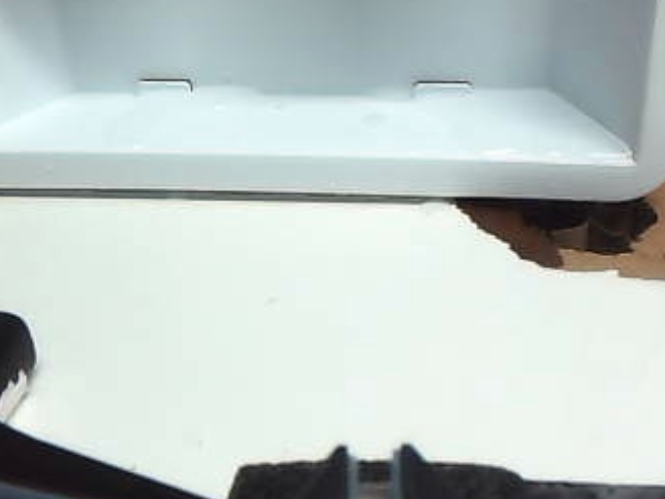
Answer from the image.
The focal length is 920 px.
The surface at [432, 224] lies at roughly 29 centimetres from the camera.
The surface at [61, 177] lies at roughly 31 centimetres from the camera.
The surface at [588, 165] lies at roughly 28 centimetres from the camera.
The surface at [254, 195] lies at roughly 31 centimetres from the camera.
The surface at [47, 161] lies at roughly 31 centimetres from the camera.
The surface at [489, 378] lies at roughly 23 centimetres from the camera.
